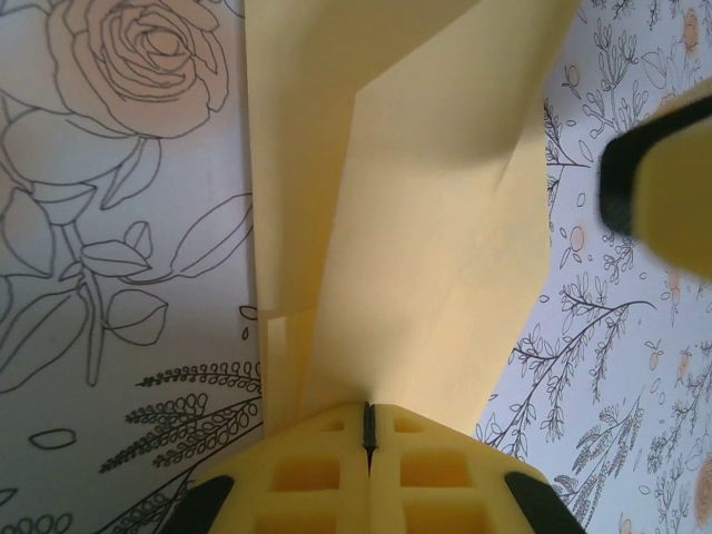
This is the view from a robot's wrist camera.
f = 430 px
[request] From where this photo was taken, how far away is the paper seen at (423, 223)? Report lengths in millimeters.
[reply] approx. 101 mm
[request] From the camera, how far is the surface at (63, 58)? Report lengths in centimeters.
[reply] approx. 6.2 cm
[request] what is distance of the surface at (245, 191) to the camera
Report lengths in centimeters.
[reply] approx. 7.9 cm
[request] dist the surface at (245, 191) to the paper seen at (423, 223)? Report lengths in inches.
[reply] approx. 1.6 in
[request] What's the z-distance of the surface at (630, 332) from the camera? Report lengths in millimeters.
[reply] approx. 179 mm
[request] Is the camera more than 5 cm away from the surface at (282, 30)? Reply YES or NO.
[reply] YES
